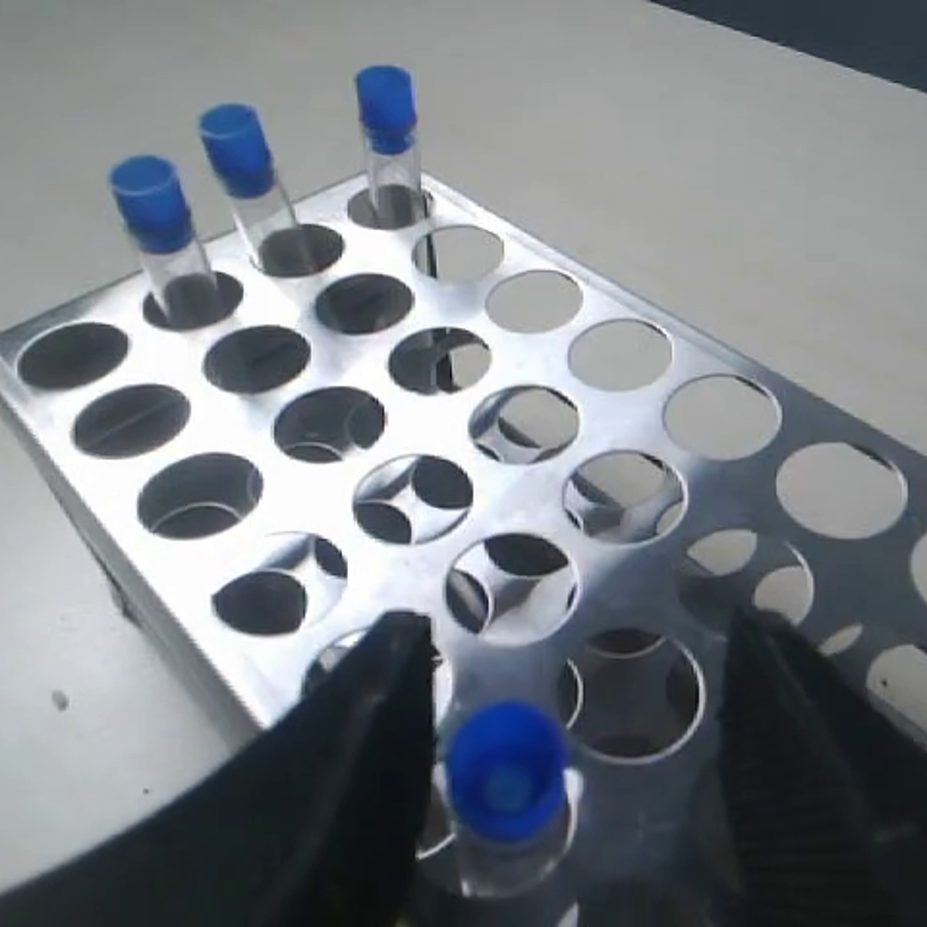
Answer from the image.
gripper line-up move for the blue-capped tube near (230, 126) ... 67 mm to the left, 61 mm up
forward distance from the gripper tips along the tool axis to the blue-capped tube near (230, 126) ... 93 mm
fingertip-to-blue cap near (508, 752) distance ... 28 mm
